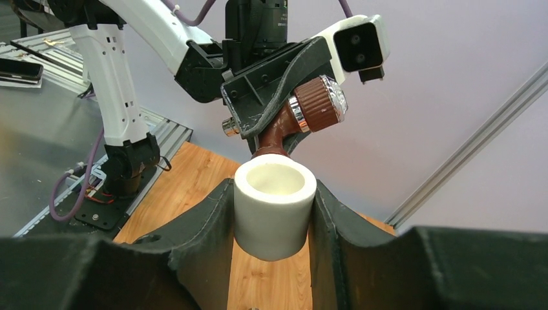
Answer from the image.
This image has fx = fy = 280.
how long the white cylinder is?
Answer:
47 mm
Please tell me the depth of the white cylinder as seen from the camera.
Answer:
127 mm
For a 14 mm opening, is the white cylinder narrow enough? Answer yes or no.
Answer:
No
